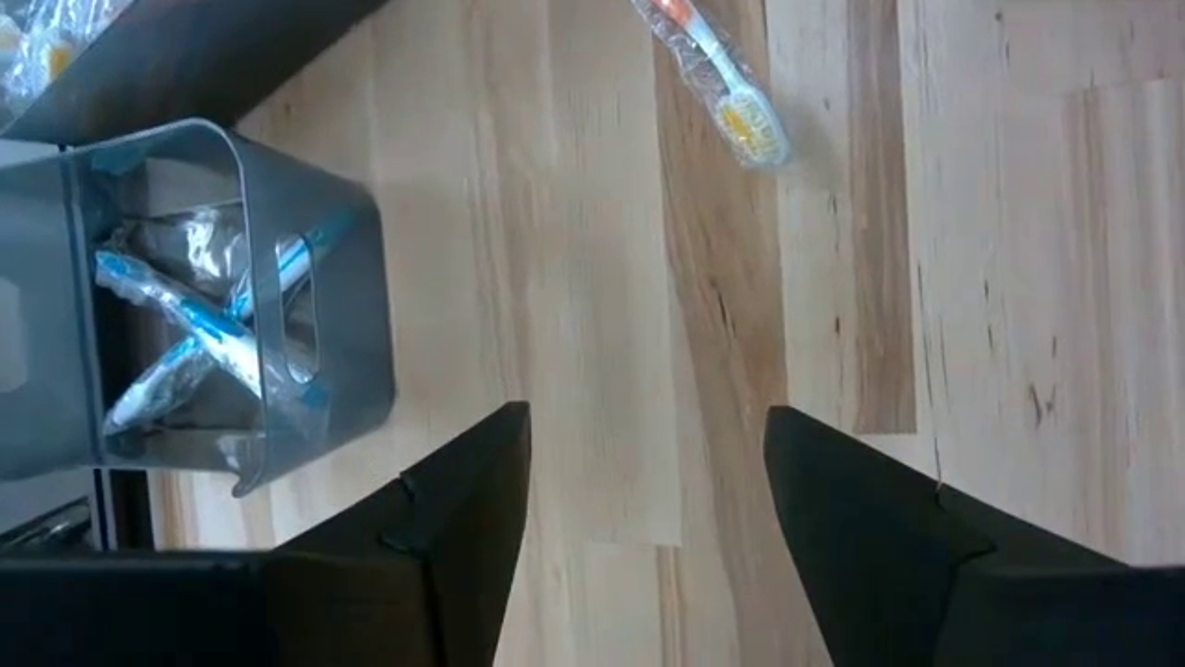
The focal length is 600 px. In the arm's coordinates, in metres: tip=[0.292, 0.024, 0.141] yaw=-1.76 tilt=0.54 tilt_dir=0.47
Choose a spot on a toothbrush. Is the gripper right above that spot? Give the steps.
Toothbrush: at (747, 121)
Spot straight below the gripper: (741, 408)
Error right in the picture ≈ 0.007 m
Error up in the picture ≈ 0.107 m
Picture right, in the arm's axes = (cos(yaw), sin(yaw)) = (cos(-1.76), sin(-1.76)) = (-0.188, -0.982)
Picture up, in the arm's axes = (-sin(yaw), cos(yaw)) = (0.982, -0.188)
Move = error right × picture right + error up × picture up = 0.007 × (-0.188, -0.982) + 0.107 × (0.982, -0.188) = (0.104, -0.027) m
Goal = tip + move = (0.292, 0.024) + (0.104, -0.027) = (0.396, -0.003) m
Distance to move = √(0.104² + (-0.027)²) = 0.107 m
Lined up (within 0.02 m)? 0.107 ≥ 0.02, so no
